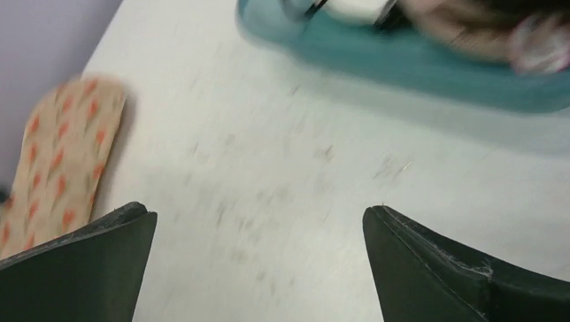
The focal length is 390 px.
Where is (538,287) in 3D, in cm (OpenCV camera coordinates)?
(4.6, 2.3, 7.2)

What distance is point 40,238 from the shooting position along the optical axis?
459mm

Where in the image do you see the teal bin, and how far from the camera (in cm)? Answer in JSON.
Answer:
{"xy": [423, 59], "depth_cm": 36.4}

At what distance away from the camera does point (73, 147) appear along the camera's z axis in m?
0.51

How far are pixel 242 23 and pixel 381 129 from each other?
17.9cm

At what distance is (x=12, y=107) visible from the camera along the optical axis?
626mm

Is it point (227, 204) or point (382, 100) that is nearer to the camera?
point (382, 100)

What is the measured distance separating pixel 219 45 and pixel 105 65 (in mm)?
245

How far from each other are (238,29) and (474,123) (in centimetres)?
33.6

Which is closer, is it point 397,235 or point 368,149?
point 397,235

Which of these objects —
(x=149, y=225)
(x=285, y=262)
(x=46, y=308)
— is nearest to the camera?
(x=46, y=308)

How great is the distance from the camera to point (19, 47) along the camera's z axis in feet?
2.03

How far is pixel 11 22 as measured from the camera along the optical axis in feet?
1.98

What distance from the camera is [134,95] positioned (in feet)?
1.89

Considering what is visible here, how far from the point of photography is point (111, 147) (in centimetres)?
54.7

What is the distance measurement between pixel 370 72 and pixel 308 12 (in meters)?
0.10

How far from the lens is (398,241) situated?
0.12 m

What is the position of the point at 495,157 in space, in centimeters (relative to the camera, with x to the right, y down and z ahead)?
(17.2, -0.3, 32.3)
